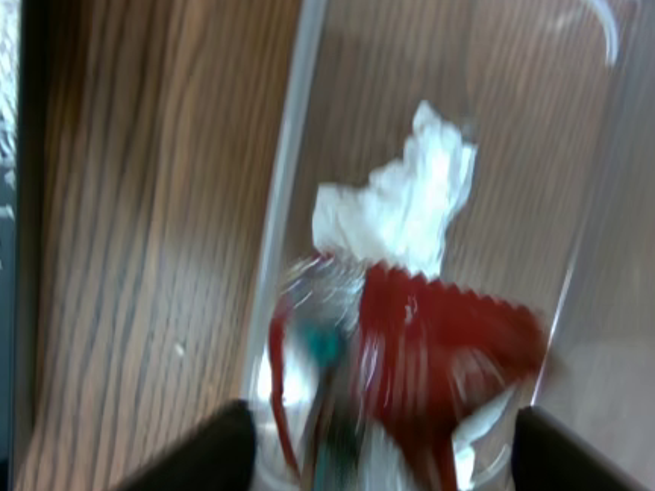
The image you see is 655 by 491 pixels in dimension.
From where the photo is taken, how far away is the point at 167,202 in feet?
0.710

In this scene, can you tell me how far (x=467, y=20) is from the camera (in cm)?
22.3

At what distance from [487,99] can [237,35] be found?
0.118m

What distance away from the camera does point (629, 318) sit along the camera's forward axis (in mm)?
273

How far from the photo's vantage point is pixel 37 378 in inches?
8.73

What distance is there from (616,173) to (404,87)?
12.9 cm

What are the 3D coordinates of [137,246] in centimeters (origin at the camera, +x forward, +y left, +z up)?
(21.8, 7.9, 0.0)

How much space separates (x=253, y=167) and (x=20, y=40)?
0.302 feet

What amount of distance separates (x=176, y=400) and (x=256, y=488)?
2.44 inches

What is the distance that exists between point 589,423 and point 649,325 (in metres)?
0.071

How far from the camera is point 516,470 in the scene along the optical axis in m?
0.089

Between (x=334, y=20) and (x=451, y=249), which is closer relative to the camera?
(x=334, y=20)

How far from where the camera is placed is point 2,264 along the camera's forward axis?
20.6 centimetres

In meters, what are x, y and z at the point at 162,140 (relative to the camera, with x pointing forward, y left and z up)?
(0.211, 0.066, 0.043)

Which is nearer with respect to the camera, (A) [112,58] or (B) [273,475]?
(A) [112,58]

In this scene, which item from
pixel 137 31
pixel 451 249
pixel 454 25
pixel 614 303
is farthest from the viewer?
pixel 614 303

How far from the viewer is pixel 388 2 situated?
216mm

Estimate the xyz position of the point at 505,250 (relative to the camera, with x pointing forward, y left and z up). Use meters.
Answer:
(0.250, -0.094, -0.003)

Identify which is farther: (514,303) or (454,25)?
(514,303)

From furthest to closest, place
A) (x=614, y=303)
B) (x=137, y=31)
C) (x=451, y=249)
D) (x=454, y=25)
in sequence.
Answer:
(x=614, y=303), (x=451, y=249), (x=454, y=25), (x=137, y=31)

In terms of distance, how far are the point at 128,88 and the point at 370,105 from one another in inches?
3.92

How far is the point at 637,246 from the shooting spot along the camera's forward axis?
263 millimetres

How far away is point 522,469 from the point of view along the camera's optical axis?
0.277 feet
